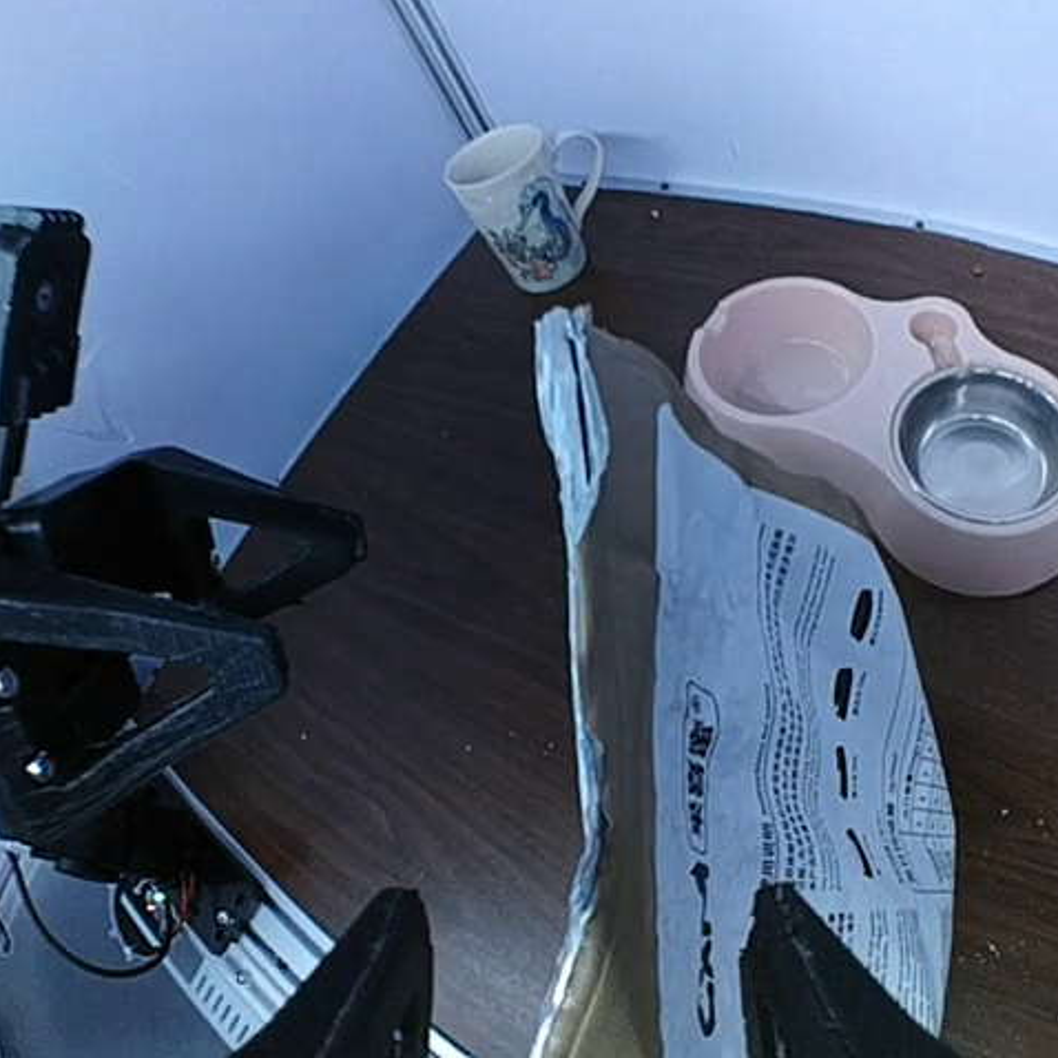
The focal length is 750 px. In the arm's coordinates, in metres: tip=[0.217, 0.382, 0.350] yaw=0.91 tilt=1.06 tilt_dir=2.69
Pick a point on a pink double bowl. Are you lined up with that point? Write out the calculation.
Pink double bowl: pixel (952, 439)
Where the gripper would land if lowered vertically: (677, 938)
Error right in the image ≈ 0.147 m
Error up in the image ≈ 0.288 m
Image right, in the arm's axes = (cos(yaw), sin(yaw)) = (cos(0.91), sin(0.91)) = (0.614, 0.790)
Image up, in the arm's axes = (-sin(yaw), cos(yaw)) = (-0.790, 0.614)
Move = error right * image right + error up * image up = 0.147 * (0.614, 0.790) + 0.288 * (-0.790, 0.614) = (-0.137, 0.293) m
Goal = tip + move = (0.217, 0.382) + (-0.137, 0.293) = (0.080, 0.675) m
Length of the move = sqrt((-0.137)^2 + 0.293^2) = 0.323 m
Lined up (within 0.02 m)? 0.323 >= 0.02, so no
